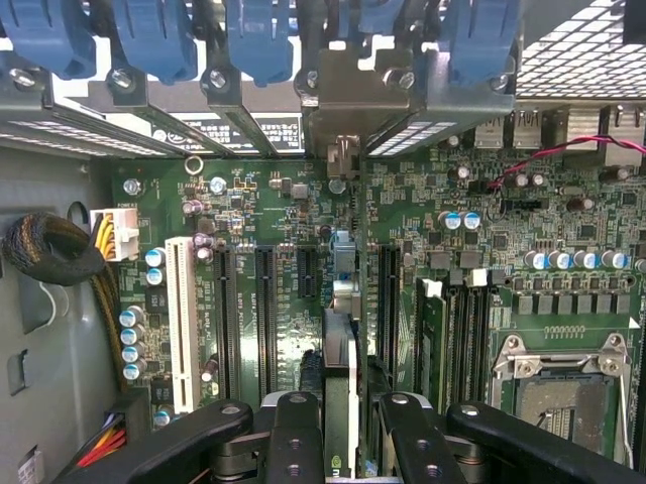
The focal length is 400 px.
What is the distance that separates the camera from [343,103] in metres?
0.087

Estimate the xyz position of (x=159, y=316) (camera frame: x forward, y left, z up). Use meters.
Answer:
(0.200, 0.082, -0.035)

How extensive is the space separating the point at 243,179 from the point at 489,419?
0.483ft

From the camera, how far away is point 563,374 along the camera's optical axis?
21.0 cm

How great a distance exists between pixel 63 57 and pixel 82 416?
0.165 metres

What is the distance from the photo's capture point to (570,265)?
0.661 ft

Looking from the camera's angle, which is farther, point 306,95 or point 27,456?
point 27,456

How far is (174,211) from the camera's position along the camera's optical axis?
195mm

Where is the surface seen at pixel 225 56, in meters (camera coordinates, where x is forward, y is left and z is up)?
(0.082, 0.020, 0.039)

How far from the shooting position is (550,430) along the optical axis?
8.42 inches

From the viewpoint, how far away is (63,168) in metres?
0.167

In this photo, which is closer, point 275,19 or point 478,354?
point 275,19

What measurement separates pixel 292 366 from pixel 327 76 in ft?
0.514

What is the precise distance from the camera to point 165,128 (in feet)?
0.380

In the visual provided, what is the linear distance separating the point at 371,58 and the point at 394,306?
139 mm

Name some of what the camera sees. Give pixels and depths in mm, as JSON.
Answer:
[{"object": "motherboard", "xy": [274, 202], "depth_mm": 197}, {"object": "silvery bracket", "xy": [353, 101], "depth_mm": 86}, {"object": "bare processor socket", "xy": [560, 387], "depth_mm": 211}, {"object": "gpu", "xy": [342, 353], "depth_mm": 130}]

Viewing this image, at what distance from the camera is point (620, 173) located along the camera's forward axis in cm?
19.1
